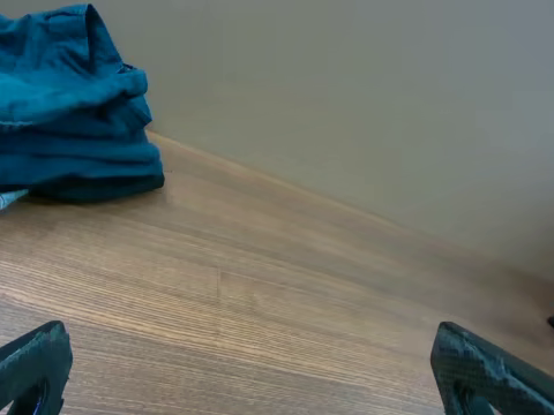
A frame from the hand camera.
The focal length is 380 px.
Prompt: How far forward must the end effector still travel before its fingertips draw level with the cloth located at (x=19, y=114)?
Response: 21.5 centimeters.

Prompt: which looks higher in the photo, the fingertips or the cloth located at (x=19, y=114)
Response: The cloth located at (x=19, y=114).

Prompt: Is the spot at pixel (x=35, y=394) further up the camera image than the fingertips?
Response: No.

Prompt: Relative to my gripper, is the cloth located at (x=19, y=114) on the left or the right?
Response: Left.

